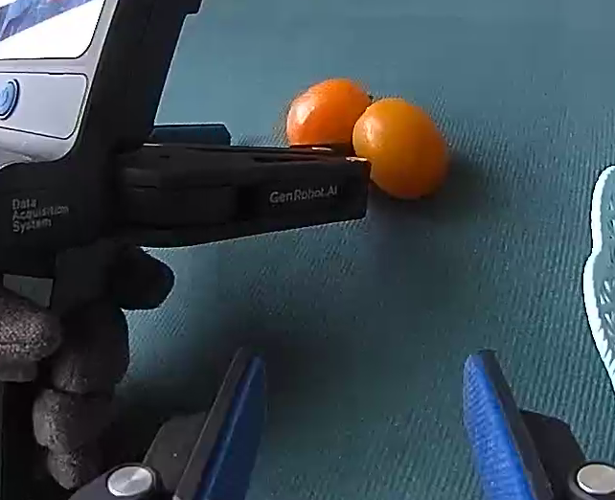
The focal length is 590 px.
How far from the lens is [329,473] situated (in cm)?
17.6

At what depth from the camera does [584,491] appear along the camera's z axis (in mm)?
72

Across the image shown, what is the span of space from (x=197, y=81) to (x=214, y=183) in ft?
0.787

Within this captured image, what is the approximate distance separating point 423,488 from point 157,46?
14.6 centimetres

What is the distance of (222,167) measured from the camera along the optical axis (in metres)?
0.154

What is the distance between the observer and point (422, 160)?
0.226m

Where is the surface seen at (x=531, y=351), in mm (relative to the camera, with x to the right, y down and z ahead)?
(74, 34, 184)

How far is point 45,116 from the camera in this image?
135mm

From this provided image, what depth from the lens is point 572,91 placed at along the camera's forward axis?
268 mm

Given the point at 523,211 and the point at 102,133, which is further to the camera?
the point at 523,211

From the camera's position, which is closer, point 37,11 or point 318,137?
point 37,11

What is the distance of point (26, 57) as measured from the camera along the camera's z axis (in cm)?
14.5

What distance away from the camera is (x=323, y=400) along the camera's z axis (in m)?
0.194

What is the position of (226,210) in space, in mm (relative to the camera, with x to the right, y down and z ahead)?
(-22, -11, 158)

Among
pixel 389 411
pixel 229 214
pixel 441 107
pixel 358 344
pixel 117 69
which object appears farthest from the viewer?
pixel 441 107

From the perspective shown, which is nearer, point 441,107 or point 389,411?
point 389,411

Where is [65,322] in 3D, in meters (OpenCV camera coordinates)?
(-0.068, 0.021, 0.155)

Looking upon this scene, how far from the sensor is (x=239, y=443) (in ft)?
0.321

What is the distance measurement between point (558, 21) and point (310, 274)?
22.9cm

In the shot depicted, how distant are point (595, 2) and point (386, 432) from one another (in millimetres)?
310

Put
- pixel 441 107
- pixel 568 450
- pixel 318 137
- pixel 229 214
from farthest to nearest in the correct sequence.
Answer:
1. pixel 441 107
2. pixel 318 137
3. pixel 229 214
4. pixel 568 450

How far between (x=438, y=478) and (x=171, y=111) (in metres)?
0.270
